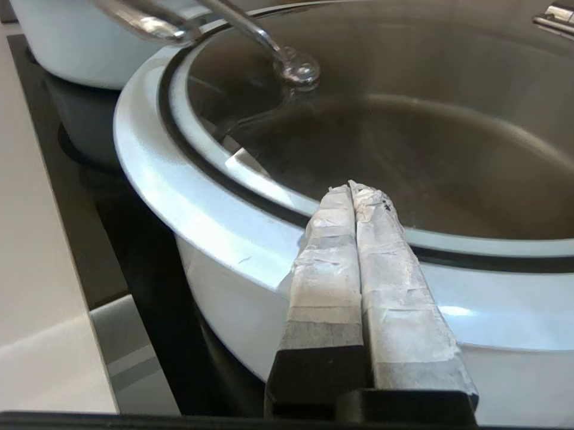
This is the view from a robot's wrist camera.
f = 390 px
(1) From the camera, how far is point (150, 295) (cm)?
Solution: 23.8 centimeters
